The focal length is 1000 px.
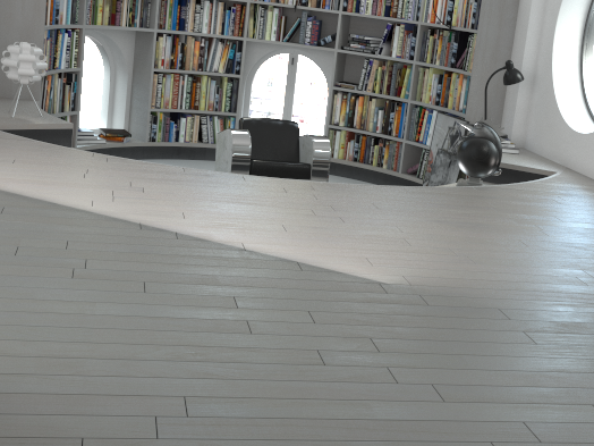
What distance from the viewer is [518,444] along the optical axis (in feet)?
8.87

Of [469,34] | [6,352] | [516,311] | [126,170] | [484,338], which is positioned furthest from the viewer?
[469,34]

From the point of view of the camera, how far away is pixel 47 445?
2.45 metres

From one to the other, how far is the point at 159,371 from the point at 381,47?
7378 millimetres

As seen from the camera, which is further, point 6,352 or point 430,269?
point 430,269

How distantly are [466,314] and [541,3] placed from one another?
5.40 metres

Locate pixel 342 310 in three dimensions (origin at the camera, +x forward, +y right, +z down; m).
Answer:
(3.69, 0.17, 0.32)

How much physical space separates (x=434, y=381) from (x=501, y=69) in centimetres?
567

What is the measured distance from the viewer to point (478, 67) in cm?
881

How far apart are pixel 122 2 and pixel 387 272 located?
6098mm

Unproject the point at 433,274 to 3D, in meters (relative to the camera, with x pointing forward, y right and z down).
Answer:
(4.32, 0.59, 0.22)

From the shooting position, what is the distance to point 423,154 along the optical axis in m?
9.63

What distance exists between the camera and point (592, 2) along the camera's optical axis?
26.9 ft

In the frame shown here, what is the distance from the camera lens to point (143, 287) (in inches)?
146

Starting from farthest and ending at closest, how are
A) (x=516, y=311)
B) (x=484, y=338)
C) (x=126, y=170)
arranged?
(x=126, y=170) → (x=516, y=311) → (x=484, y=338)

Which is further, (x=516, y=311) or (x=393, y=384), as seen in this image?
(x=516, y=311)

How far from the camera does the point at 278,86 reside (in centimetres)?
3477

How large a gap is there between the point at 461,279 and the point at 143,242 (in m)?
1.37

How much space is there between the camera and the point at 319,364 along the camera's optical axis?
10.3 feet

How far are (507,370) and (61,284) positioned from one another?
5.24ft

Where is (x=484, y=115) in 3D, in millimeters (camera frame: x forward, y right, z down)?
(8405, 1588, -912)

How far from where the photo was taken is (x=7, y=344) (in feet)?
10.0

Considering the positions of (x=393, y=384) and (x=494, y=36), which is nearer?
(x=393, y=384)
